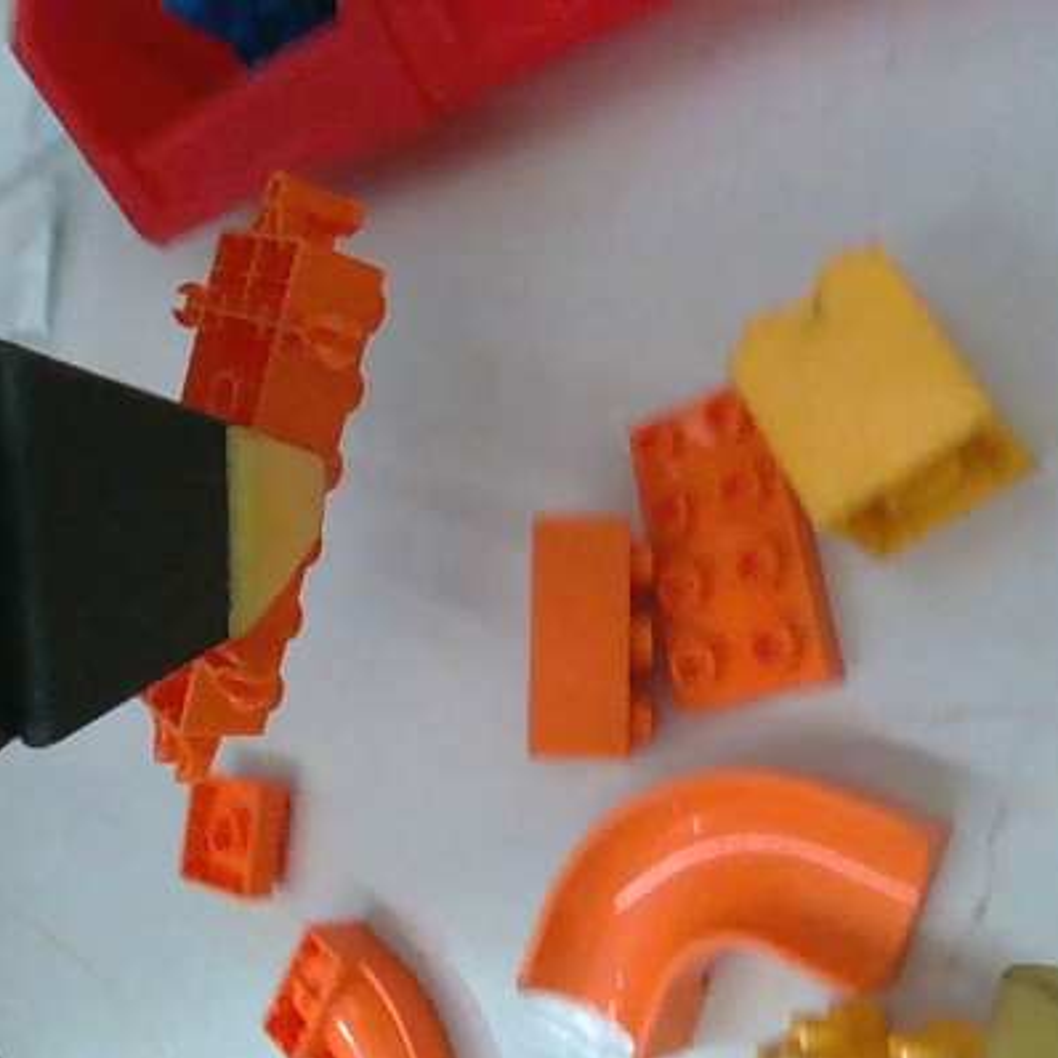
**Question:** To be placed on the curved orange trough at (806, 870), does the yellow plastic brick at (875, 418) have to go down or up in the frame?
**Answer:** down

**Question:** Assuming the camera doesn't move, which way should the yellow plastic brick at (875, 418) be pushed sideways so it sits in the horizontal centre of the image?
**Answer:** left

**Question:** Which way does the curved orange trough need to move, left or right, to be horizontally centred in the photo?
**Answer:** left

